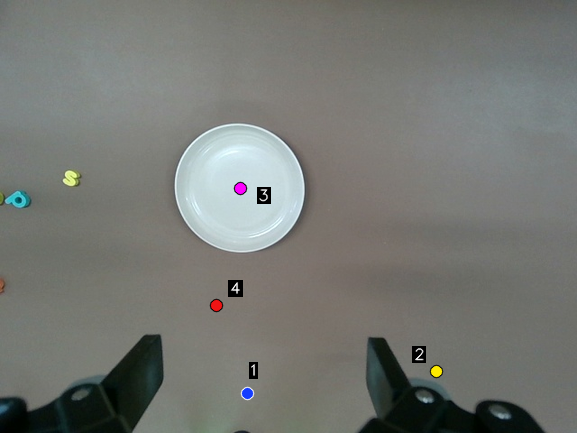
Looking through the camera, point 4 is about 24 inches away.
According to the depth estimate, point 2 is 24 inches from the camera.
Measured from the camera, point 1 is 25 inches away.
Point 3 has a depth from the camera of 22 inches.
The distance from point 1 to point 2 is 14 inches.
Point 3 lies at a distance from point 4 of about 8 inches.
